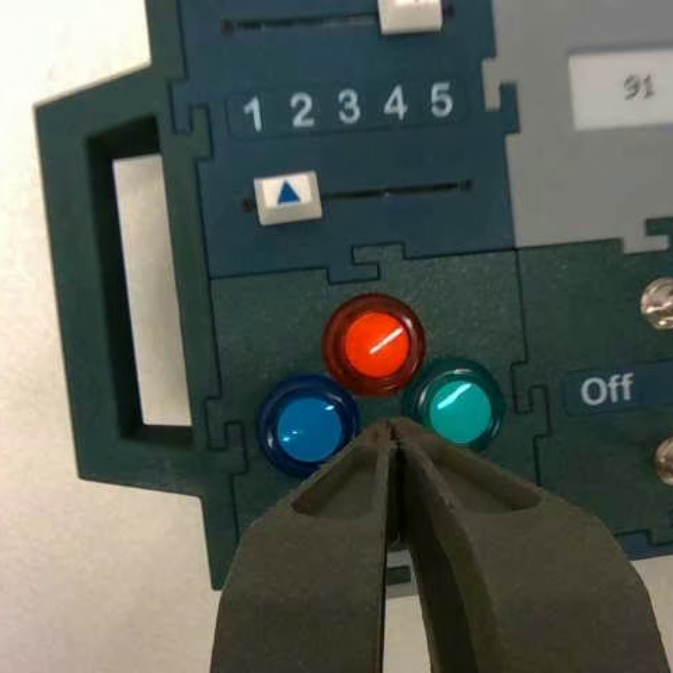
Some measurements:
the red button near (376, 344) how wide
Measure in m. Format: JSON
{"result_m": 0.033}

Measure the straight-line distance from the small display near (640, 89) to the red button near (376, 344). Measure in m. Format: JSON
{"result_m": 0.127}

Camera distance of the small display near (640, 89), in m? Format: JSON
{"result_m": 0.206}

